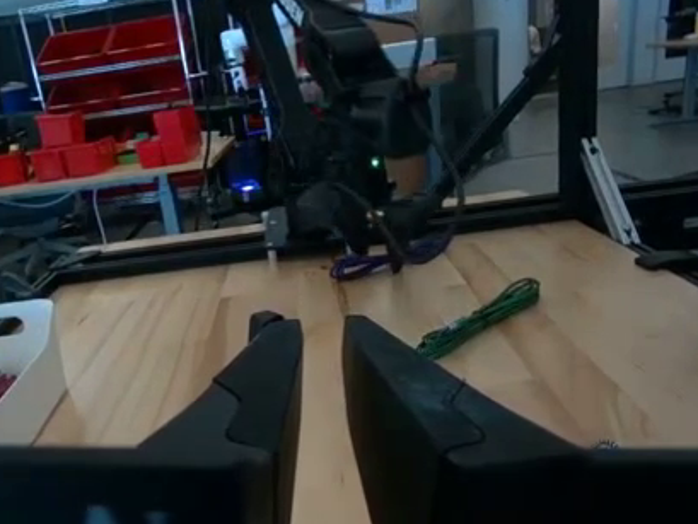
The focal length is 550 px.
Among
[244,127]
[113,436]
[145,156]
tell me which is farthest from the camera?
[244,127]

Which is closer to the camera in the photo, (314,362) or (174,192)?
(314,362)

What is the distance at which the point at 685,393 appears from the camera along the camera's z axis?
0.421 m

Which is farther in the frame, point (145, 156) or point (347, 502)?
point (145, 156)

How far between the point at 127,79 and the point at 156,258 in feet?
10.149

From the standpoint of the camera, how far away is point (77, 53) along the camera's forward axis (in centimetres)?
334.5

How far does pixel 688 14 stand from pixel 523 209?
4821 mm

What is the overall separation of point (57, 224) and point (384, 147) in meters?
3.147

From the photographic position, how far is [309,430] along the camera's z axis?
1.346ft

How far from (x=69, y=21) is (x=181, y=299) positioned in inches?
151.16

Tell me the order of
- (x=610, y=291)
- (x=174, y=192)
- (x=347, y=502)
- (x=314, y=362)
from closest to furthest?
(x=347, y=502)
(x=314, y=362)
(x=610, y=291)
(x=174, y=192)

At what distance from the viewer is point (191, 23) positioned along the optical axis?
3392 millimetres

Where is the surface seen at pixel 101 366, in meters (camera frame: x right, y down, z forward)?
(-0.248, 0.104, 0.528)

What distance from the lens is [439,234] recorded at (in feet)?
2.556

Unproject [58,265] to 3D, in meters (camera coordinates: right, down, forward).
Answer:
(-0.440, 0.005, 0.789)

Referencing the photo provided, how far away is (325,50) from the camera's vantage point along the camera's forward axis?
1.905 feet

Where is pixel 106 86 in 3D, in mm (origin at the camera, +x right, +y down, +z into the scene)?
(-1576, -1145, 3396)

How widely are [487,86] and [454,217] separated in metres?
2.287

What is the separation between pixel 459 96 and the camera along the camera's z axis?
8.988 ft

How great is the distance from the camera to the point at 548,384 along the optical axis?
0.443 meters

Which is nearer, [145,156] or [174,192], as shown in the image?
[145,156]

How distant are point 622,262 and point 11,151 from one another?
7.538ft

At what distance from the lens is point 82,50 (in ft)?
10.981
